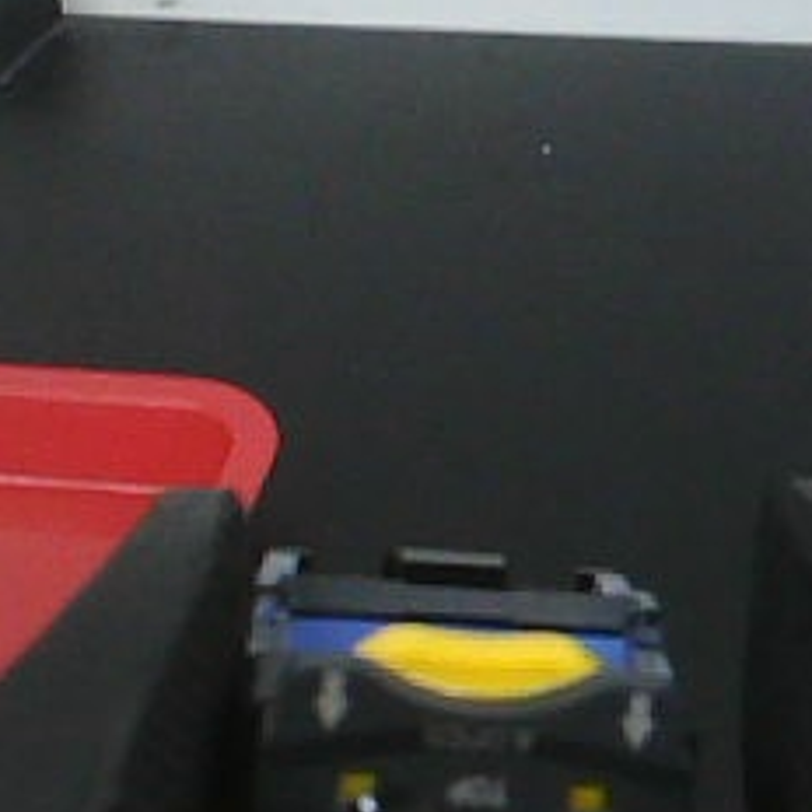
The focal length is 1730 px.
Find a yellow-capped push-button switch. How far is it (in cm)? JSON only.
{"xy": [442, 659], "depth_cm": 9.3}
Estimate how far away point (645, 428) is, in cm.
58.6
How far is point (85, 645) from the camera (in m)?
0.10
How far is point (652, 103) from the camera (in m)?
0.80
